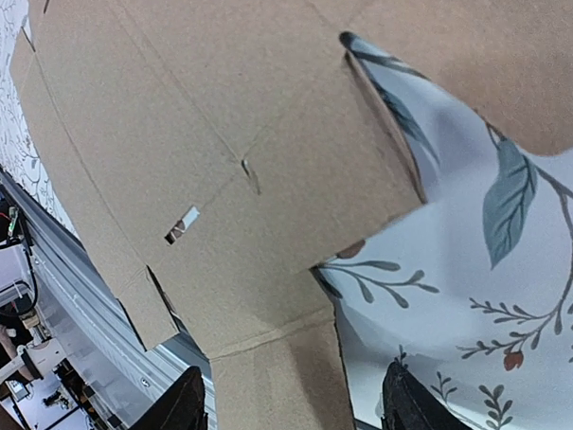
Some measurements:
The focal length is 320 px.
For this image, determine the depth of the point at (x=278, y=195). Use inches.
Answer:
3.7
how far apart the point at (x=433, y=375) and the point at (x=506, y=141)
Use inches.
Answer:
2.9
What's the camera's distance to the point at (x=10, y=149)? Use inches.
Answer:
11.9
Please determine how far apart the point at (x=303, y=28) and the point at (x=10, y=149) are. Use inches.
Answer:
16.7
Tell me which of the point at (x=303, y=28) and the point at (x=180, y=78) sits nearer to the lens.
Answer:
point at (x=303, y=28)
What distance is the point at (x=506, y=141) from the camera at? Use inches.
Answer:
2.2
